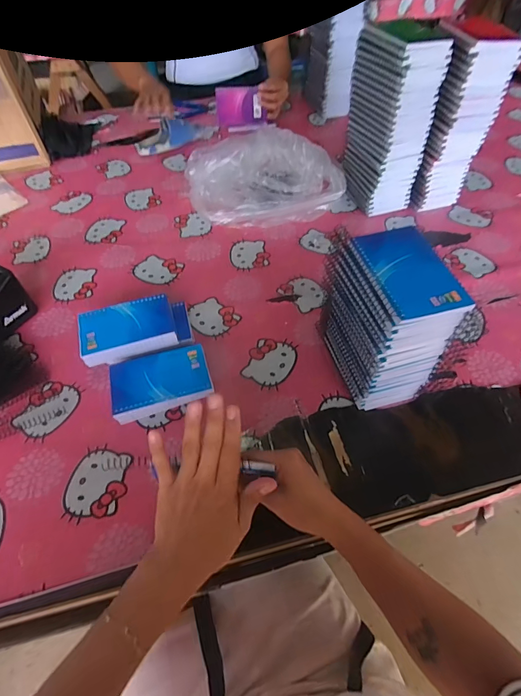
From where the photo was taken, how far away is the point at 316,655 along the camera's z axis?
497mm

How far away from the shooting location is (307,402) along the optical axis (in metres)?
0.53

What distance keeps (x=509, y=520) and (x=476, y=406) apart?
3.431ft

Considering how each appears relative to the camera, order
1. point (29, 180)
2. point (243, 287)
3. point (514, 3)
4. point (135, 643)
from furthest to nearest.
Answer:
point (514, 3), point (29, 180), point (243, 287), point (135, 643)

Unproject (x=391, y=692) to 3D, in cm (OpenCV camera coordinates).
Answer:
(16.5, 43.4, 47.1)

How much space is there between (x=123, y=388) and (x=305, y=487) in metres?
0.28

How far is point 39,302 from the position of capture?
2.150 feet

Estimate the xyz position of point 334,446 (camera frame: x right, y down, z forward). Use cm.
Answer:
(9.7, 12.9, 49.1)

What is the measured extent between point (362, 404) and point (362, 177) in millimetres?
504

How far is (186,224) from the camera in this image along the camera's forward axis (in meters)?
0.79

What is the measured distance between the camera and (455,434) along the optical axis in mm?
497

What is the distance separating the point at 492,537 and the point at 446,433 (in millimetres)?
1009

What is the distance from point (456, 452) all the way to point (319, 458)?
0.584 ft

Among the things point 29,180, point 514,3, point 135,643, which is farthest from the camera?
point 514,3

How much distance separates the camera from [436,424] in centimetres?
50.8

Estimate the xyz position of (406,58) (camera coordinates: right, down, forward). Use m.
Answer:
(0.225, -0.445, 0.575)

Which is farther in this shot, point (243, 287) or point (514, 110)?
point (514, 110)

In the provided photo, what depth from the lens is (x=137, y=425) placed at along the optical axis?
51.1 cm

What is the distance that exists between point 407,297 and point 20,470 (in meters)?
0.51

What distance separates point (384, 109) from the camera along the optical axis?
0.65m

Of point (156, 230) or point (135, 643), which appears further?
point (156, 230)

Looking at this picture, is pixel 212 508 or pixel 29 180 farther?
pixel 29 180

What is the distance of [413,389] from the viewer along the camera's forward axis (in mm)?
502
